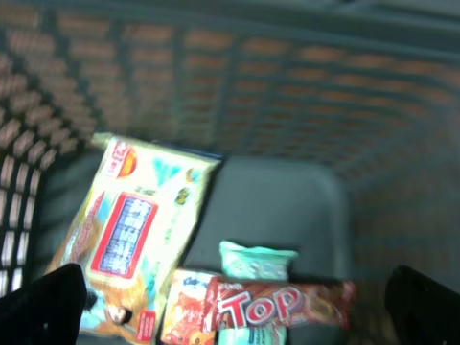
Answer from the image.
### Camera-to-pale green packet at (x=258, y=263) range?
35.0 cm.

### Where does the pale green packet at (x=258, y=263) sit laterally compared with the fingertips?
Right: 2.7 cm.

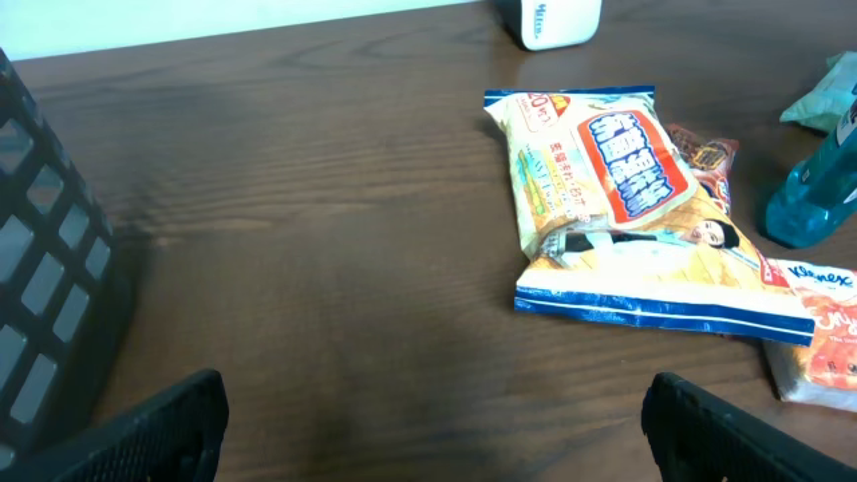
### Camera-to-pale green packet at (x=817, y=111) range?
34.1 cm.

### Where does the pale green packet at (x=817, y=111) sit laterally compared with the fingertips?
Right: 30.5 cm.

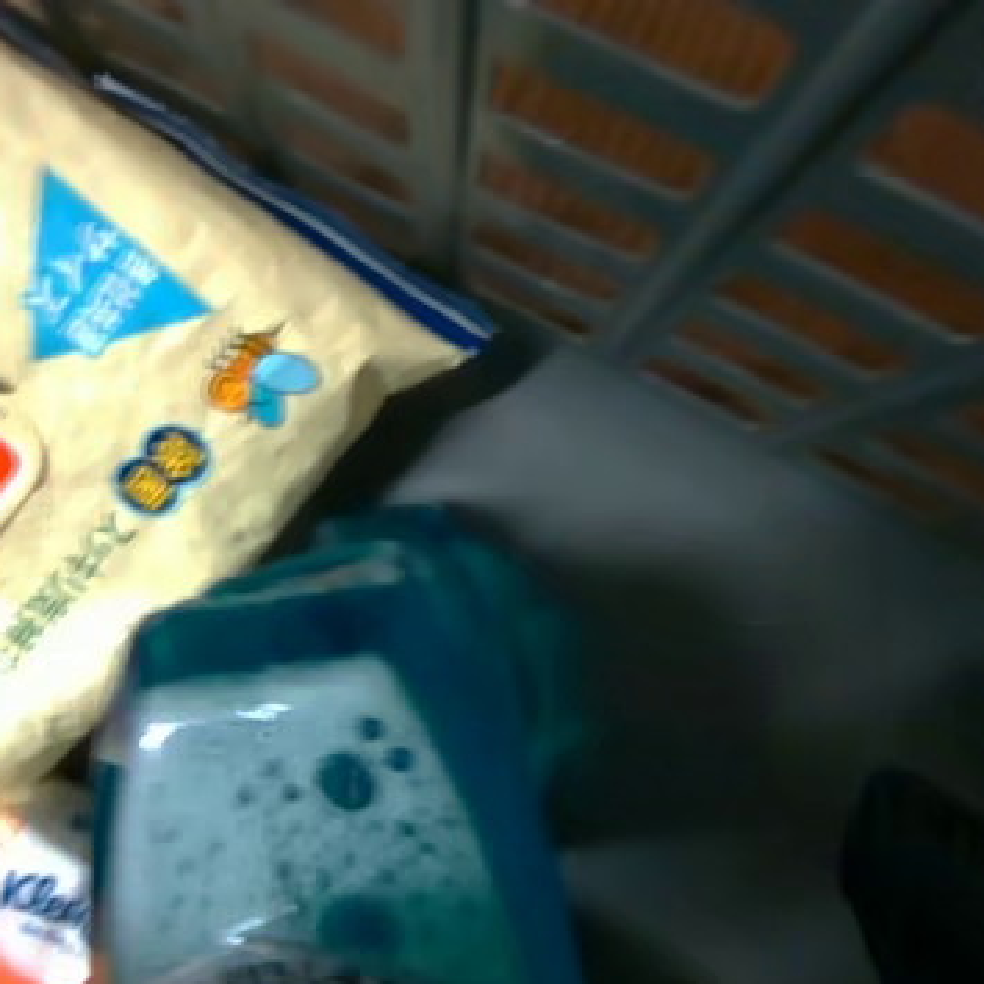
### Camera-to-packet at (x=92, y=289) range?
14.8 cm.

### Where does the packet at (x=92, y=289) sit laterally compared with the fingertips?
Left: 5.2 cm.

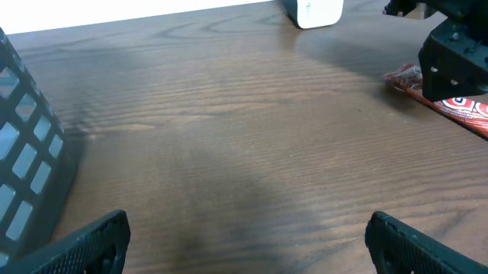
### Camera-to-orange-red snack wrapper at (x=467, y=110) range?
28.4 cm.

### Where does the orange-red snack wrapper at (x=467, y=110) sit laterally compared with the fingertips?
Right: 25.7 cm.

